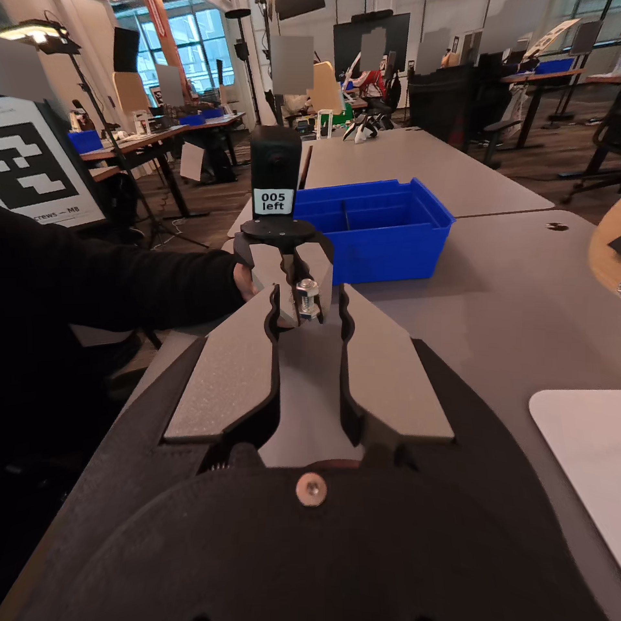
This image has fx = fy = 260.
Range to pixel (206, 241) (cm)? 241.8
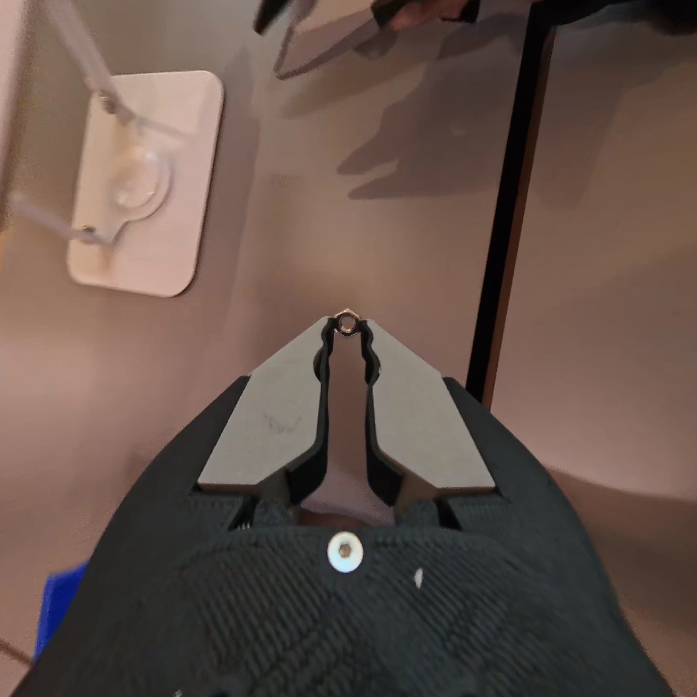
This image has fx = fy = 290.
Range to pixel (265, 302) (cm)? 27.5
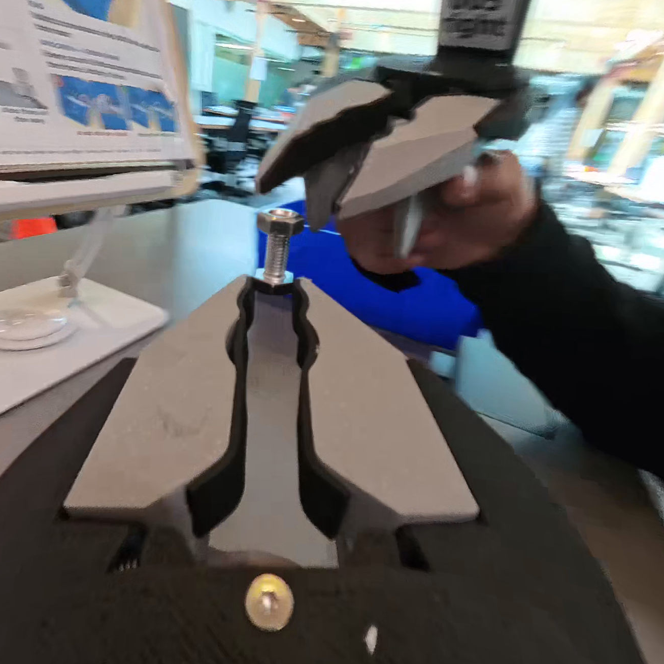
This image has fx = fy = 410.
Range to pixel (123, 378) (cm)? 8.3
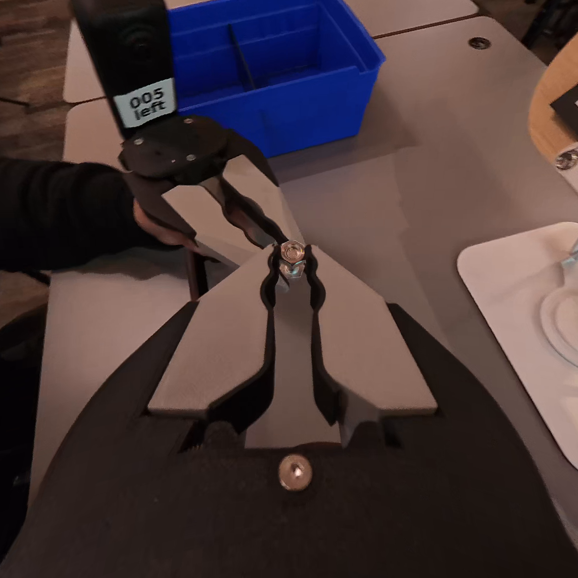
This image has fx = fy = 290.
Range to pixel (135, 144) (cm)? 19.9
